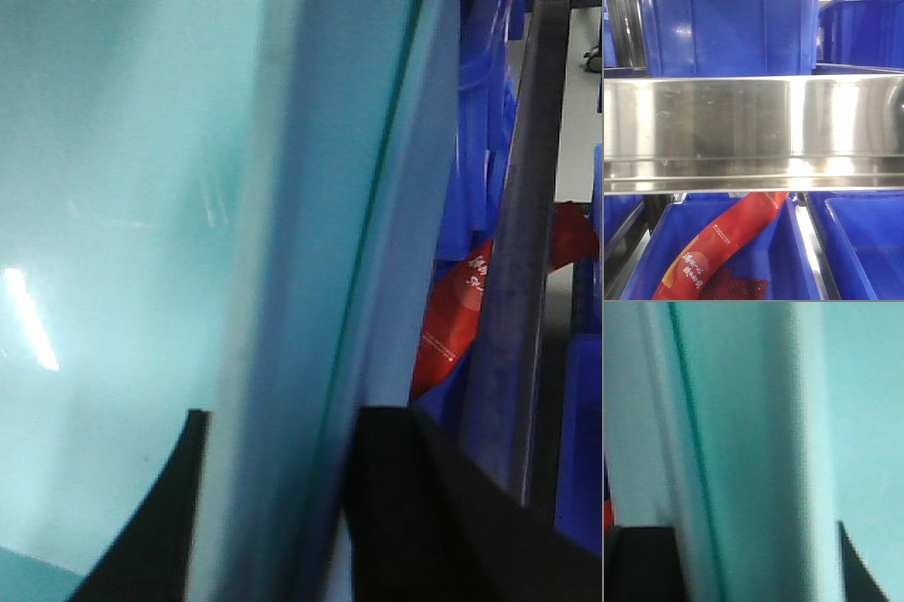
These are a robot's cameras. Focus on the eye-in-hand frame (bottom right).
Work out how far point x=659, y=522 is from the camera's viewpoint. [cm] 12.5 centimetres
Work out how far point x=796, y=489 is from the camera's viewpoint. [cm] 7.9 centimetres
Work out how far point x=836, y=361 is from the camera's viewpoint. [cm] 20.5 centimetres
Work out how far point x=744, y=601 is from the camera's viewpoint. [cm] 9.2 centimetres
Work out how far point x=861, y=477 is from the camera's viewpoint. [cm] 21.2 centimetres
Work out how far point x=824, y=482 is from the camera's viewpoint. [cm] 7.9 centimetres
